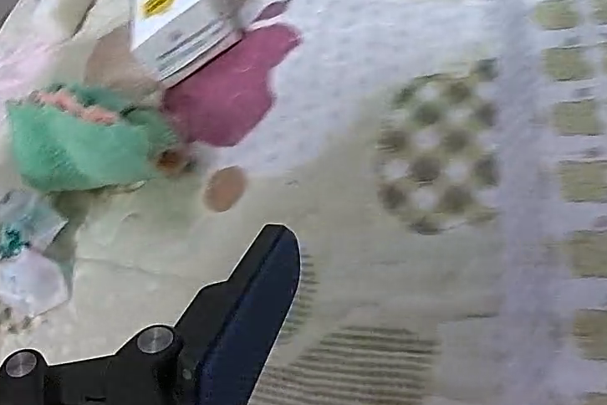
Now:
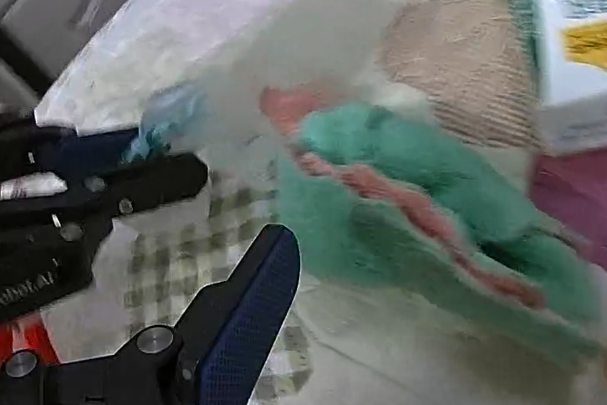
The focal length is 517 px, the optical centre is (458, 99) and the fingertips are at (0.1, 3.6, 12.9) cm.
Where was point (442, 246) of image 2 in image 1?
[69, 112]
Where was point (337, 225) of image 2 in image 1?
[30, 132]
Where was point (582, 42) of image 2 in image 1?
[152, 5]
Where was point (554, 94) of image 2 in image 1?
[136, 41]
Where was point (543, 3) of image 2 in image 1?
out of view
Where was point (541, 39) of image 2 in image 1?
[135, 16]
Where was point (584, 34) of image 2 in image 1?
[154, 0]
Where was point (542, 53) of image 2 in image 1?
[135, 24]
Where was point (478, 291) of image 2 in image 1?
[87, 129]
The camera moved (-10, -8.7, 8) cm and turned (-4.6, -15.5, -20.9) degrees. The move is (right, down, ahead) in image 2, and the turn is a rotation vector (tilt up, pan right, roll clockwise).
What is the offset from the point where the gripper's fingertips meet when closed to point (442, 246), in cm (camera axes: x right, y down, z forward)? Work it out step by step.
In image 1: (69, 112)
Lens distortion: too large to triangulate
Depth by eye: about 12.5 cm
Right of the camera = (x - centre x) * depth / focal length = (442 - 458) * 12.5 / 517 = -0.4 cm
Down from the camera = (y - centre y) * depth / focal length = (246 - 99) * 12.5 / 517 = 3.6 cm
From the fingertips = (right, down, depth) - fingertips = (-0.4, 3.6, 12.5) - (0.1, 3.6, 12.9) = (-0.5, 0.0, -0.4) cm
Would closing now pinch that exact spot? yes
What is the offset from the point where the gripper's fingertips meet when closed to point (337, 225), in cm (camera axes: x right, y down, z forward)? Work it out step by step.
In image 1: (30, 132)
Lens distortion: too large to triangulate
Depth by eye: about 13.7 cm
Right of the camera: about -3.3 cm
Down from the camera: about 3.5 cm
From the fingertips = (right, down, depth) - fingertips = (-3.3, 3.5, 13.7) - (0.1, 3.6, 12.9) = (-3.4, -0.1, 0.8) cm
Would closing now pinch that exact spot? maybe
